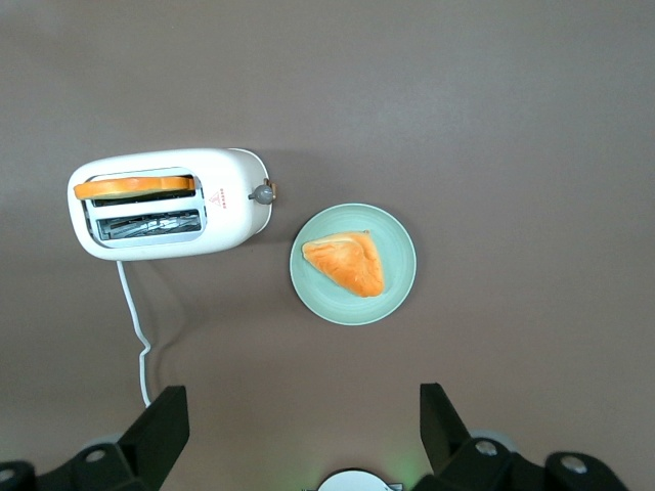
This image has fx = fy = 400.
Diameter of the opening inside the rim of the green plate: 18.6 cm
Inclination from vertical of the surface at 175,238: 63 degrees
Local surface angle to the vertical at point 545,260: 90 degrees
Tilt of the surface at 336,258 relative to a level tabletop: 15 degrees
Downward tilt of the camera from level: 79 degrees
